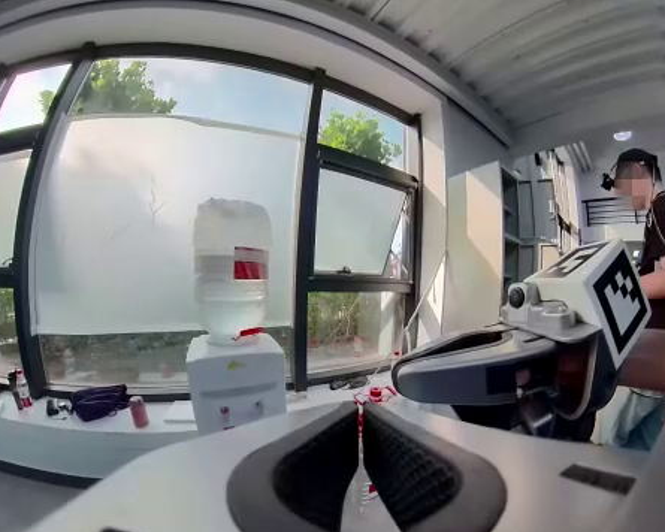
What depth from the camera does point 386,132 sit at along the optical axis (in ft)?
5.788

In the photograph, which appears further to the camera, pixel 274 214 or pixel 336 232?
pixel 336 232

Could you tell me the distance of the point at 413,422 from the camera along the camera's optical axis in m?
0.077

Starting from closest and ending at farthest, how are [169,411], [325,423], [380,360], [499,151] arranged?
[325,423] < [169,411] < [380,360] < [499,151]

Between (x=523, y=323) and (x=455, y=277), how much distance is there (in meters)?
1.408

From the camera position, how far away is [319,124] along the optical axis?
1.413 metres

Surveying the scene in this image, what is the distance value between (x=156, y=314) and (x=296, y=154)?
1.265 metres

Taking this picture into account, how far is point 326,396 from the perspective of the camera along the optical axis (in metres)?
1.227

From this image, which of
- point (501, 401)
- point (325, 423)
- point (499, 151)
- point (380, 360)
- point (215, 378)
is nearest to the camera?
point (325, 423)

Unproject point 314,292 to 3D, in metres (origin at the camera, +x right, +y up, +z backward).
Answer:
(-0.113, -0.163, -1.405)

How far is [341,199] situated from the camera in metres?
1.538

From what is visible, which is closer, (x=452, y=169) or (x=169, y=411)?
(x=169, y=411)

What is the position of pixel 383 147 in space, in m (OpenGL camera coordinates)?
(0.400, 0.992, -1.742)

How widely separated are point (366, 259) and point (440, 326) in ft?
2.371

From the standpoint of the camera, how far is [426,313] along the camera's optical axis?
157.6cm

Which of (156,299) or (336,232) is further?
(336,232)

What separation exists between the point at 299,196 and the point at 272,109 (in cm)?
66.0

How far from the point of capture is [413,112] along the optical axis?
5.787 feet

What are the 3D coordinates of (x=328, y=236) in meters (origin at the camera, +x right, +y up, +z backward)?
(-0.031, 0.194, -1.498)

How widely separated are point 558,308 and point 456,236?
146.6 centimetres

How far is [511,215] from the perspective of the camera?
3.855 ft

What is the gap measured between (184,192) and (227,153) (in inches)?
13.42

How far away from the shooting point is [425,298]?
1.600 meters
